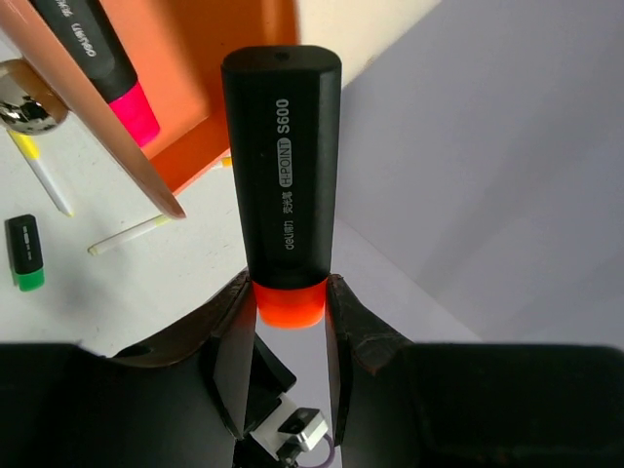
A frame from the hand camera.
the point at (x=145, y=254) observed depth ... 59.4 cm
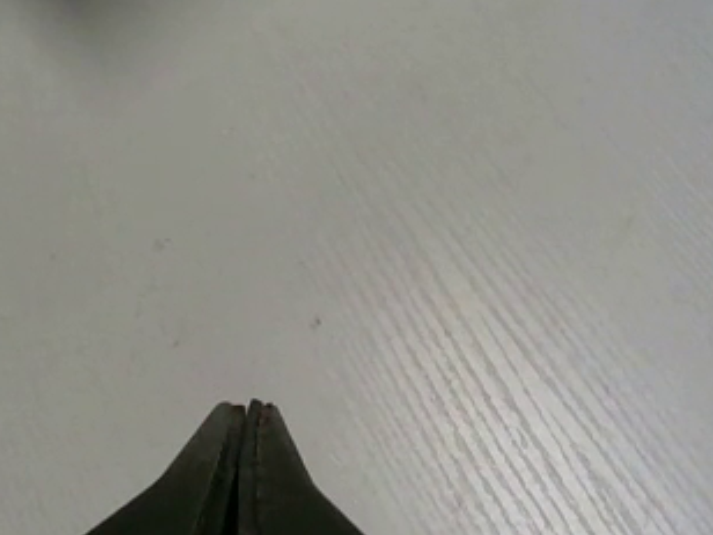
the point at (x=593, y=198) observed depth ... 33.8 cm
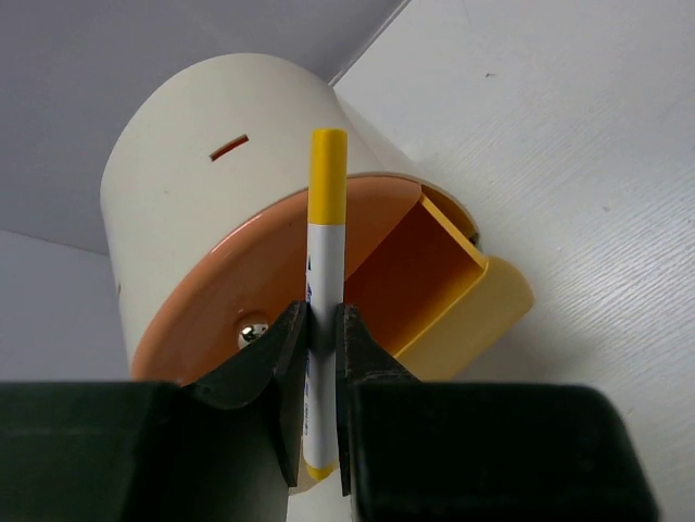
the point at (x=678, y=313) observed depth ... 28.2 cm
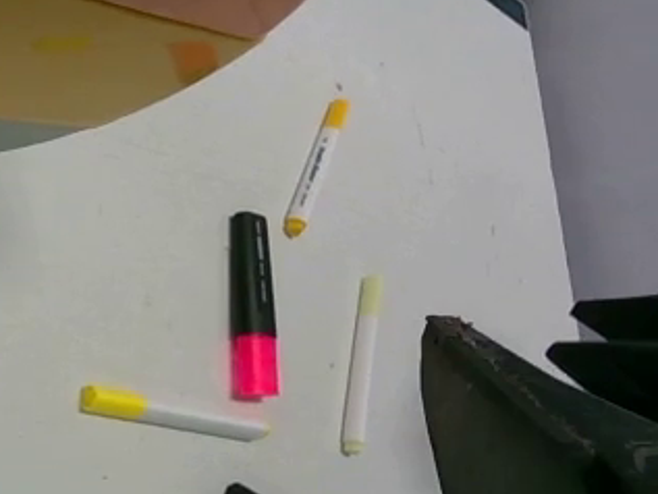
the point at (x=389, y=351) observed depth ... 58.0 cm
